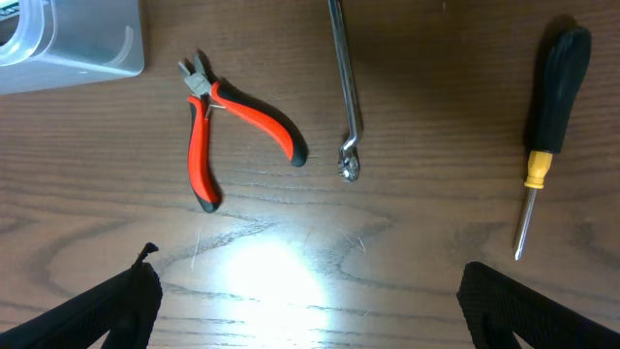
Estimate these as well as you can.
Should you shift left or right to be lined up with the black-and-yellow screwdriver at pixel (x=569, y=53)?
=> right
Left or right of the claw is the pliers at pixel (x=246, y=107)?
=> left
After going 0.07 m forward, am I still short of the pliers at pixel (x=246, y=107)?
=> yep
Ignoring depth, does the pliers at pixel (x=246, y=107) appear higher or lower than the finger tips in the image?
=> higher
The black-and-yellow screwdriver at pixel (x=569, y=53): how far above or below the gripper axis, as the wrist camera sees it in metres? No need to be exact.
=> 0.06 m up
